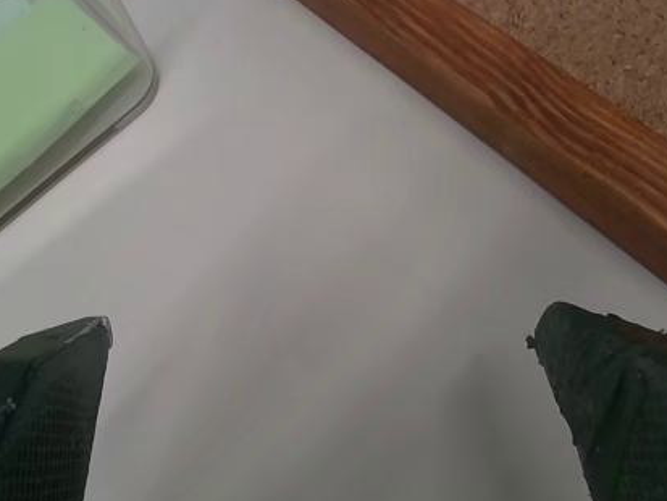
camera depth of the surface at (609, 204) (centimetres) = 13.9
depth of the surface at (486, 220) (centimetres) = 15.3
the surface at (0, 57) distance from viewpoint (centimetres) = 15.5
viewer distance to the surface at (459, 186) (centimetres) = 15.8
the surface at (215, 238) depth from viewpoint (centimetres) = 16.1
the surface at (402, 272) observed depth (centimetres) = 15.0
